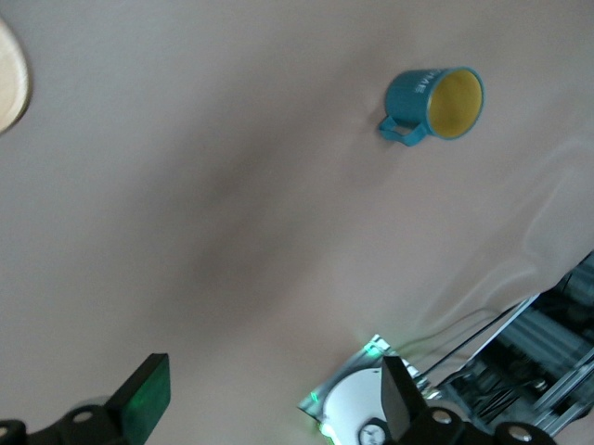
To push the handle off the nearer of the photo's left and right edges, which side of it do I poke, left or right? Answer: left
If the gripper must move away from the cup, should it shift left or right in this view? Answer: left
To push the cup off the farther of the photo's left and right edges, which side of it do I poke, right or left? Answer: right
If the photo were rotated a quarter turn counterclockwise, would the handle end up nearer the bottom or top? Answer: top
